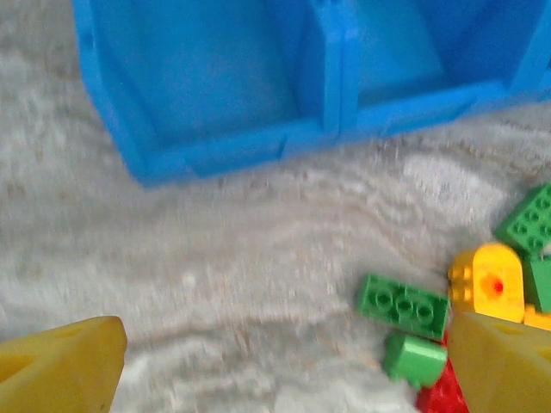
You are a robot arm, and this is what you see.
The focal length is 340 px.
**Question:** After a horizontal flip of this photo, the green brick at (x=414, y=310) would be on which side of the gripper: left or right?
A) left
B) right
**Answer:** A) left

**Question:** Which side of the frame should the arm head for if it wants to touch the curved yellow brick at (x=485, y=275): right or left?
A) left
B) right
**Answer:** B) right

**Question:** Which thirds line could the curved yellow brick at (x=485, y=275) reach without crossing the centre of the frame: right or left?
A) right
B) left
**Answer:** A) right

